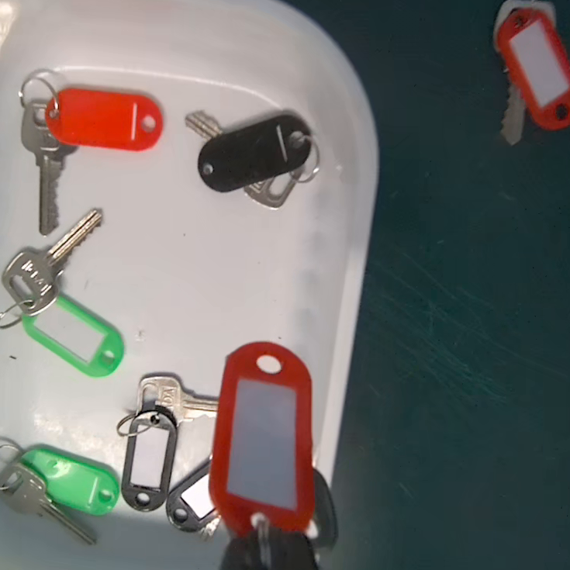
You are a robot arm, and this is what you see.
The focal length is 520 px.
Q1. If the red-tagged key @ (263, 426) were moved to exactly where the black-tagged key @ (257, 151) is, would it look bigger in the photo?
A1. No

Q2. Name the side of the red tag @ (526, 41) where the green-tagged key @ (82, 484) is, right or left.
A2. Left

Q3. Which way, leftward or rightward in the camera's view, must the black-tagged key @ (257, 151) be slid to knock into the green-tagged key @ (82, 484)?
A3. Leftward

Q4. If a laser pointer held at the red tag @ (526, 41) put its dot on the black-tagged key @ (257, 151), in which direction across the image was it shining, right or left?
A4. Left

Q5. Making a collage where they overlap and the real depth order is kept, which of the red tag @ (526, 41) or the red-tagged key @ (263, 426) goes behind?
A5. The red tag

